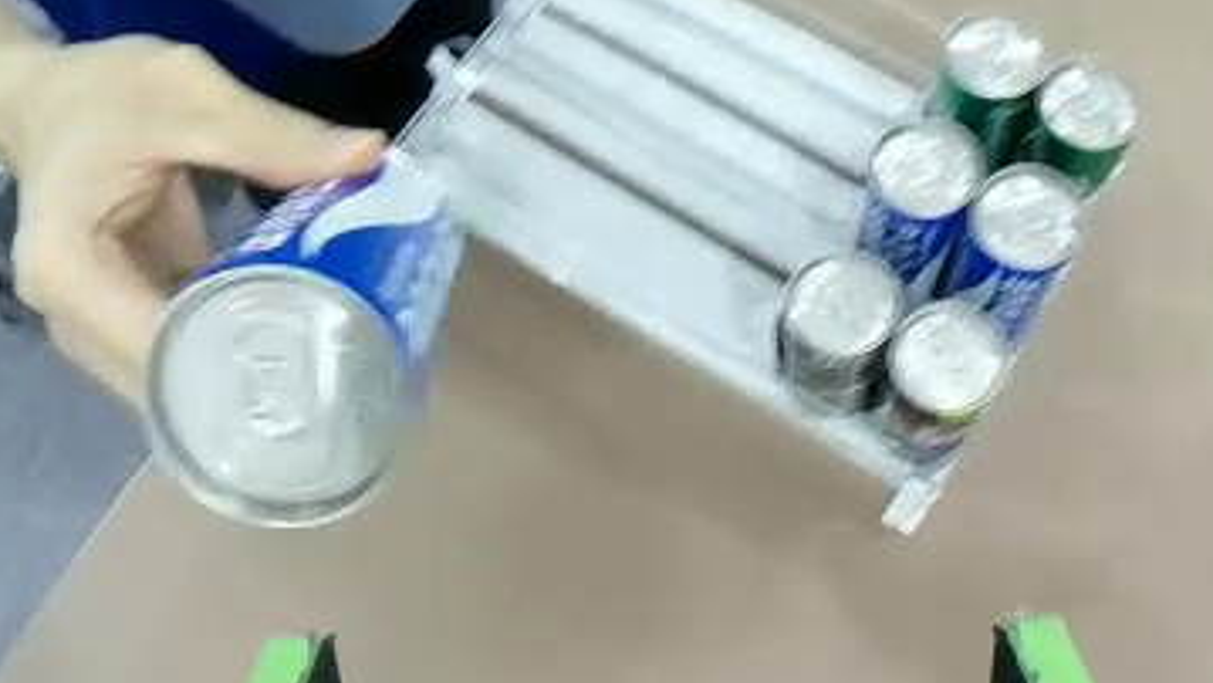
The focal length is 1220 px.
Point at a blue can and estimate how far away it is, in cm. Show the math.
Pixel: (1022, 228)
Endpoints: (970, 220), (1060, 275)
Span in pixels = sqrt((1060 - 970)**2 + (275 - 220)**2) = 105 px
Actual span ~ 4.8 cm
Depth = focal length * actual span / span in pixels = 1220 * 4.8 / 105 = 55.8 cm
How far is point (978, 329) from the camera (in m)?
0.537
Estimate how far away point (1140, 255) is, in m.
0.680
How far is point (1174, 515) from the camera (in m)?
0.622
